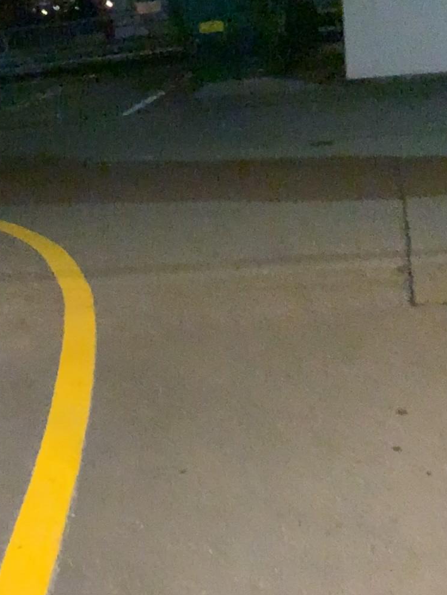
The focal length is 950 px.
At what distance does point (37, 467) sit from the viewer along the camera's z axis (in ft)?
10.2

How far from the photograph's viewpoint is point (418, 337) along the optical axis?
12.8ft

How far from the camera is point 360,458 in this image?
9.69 ft

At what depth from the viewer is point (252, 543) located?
2.56m

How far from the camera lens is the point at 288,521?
104 inches

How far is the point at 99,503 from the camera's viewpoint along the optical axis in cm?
286

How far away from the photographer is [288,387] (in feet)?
11.6

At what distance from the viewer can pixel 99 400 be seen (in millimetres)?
3611
